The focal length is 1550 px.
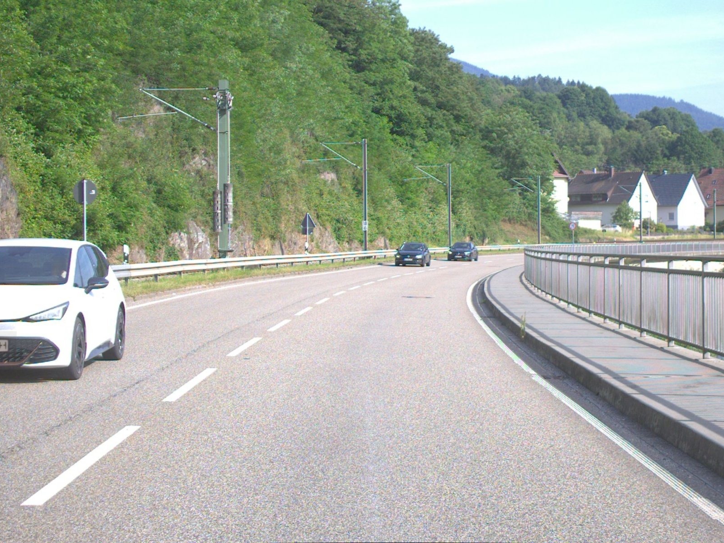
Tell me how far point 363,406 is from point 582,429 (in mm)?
2393

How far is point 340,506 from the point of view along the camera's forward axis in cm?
902

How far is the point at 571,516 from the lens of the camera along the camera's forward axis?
879cm

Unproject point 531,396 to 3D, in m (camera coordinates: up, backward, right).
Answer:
(-1.28, -15.93, 1.75)

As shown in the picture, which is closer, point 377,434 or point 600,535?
point 600,535

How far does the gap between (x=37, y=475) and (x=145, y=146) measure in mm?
70517

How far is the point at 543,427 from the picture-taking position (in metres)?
13.0

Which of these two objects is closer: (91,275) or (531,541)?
(531,541)

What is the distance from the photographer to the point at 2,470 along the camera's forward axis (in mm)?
10279

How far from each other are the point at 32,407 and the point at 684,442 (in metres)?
5.91

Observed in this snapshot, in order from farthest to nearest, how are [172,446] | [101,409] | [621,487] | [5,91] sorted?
[5,91]
[101,409]
[172,446]
[621,487]

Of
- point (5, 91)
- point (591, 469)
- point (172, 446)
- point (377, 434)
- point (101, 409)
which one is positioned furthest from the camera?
point (5, 91)

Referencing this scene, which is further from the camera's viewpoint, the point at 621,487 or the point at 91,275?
the point at 91,275

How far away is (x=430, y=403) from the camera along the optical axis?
15.0m

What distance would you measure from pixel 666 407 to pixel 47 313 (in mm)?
7521

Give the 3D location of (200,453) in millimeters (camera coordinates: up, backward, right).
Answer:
(-1306, -11229, -1165)

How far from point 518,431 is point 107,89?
194ft

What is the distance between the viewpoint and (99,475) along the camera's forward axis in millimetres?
10161

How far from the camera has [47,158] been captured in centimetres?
6580

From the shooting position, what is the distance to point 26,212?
57.8 metres

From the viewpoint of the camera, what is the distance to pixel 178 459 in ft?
35.7

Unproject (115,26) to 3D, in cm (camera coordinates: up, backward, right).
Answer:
(1162, -7409, -1175)

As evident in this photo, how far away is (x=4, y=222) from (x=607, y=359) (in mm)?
38871
